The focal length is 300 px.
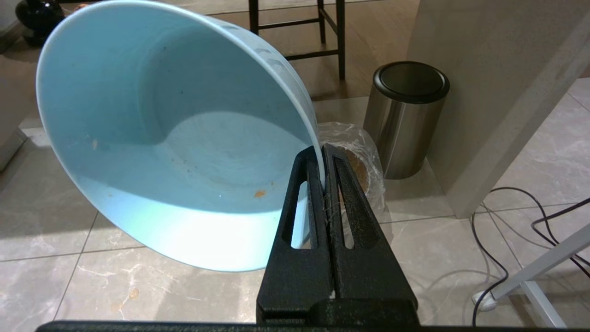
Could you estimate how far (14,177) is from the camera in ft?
3.49

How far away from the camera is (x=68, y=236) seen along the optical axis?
2.923 ft

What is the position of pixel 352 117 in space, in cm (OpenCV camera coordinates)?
(23.2, -20.9, 121.3)

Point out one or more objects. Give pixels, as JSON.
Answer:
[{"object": "small round pale-blue bowl", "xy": [171, 133]}]

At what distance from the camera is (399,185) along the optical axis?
95.3 cm

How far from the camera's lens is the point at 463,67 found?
76.0 centimetres

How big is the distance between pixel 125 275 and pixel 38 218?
40.7 centimetres

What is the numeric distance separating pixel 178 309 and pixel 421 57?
3.387 feet

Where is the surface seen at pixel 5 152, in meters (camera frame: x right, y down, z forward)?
(-1.037, -0.058, 1.044)

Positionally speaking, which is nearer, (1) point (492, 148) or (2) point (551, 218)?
(1) point (492, 148)

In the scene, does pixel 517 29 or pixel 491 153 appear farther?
pixel 491 153

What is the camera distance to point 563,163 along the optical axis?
0.98 metres

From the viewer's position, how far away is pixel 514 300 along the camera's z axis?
2.353ft

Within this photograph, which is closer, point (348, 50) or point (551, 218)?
point (551, 218)

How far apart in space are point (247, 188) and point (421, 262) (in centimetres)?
75.2

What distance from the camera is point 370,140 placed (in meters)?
0.66

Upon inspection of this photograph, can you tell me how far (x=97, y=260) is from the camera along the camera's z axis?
32.93 inches

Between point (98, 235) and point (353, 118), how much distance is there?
98.3cm
